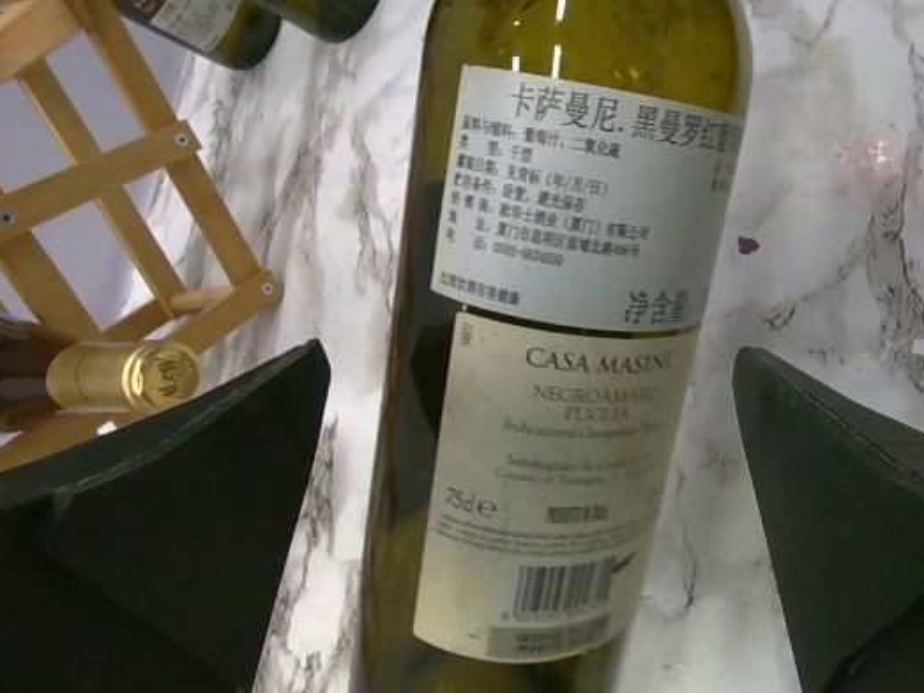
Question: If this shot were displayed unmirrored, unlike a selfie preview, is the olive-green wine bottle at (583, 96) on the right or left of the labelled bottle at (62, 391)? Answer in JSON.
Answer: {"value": "right"}

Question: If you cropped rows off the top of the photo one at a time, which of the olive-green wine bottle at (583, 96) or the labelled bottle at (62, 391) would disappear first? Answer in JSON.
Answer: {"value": "the olive-green wine bottle"}

